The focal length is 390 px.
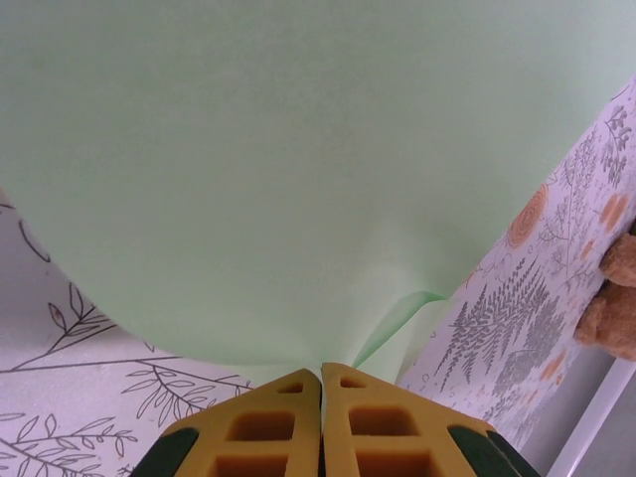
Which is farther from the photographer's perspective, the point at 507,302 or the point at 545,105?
the point at 507,302

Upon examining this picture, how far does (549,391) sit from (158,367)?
0.590 meters

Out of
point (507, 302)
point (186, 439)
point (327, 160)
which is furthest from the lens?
point (507, 302)

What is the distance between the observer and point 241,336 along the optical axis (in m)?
0.111

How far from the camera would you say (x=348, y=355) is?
141 mm

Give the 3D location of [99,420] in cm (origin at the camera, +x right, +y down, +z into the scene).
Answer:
(-5.3, 4.5, 9.6)

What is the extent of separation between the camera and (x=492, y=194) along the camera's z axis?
17.7 cm

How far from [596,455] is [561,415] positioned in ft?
0.205

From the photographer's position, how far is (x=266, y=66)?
85 mm

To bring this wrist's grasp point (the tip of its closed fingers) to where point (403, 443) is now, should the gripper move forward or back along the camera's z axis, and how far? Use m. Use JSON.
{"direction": "back", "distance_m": 0.035}

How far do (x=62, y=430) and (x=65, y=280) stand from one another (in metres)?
0.039

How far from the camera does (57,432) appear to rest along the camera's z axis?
89 mm

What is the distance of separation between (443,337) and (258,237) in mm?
152

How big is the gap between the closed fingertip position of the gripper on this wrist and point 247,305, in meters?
0.029

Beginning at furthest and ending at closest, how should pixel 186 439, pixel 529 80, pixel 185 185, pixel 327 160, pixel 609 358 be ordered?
pixel 609 358 > pixel 529 80 > pixel 327 160 > pixel 185 185 > pixel 186 439

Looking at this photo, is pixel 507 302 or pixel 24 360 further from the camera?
pixel 507 302

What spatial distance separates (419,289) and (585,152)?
0.166m

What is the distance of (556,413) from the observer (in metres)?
0.616

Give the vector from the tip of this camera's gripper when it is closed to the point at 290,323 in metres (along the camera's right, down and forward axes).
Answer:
(-0.009, -0.009, 0.025)

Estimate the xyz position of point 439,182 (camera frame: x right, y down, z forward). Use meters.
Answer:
(0.047, -0.021, 0.145)

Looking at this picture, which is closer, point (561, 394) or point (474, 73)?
point (474, 73)

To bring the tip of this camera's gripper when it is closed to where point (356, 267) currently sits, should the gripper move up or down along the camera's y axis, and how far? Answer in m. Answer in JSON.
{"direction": "up", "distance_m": 0.025}

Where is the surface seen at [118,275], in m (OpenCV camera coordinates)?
(-0.042, 0.008, 0.083)

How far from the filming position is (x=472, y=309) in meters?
0.225

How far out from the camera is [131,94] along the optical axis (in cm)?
7.1

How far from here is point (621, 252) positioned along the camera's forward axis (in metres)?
0.389

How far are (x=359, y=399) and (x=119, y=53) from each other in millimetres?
75
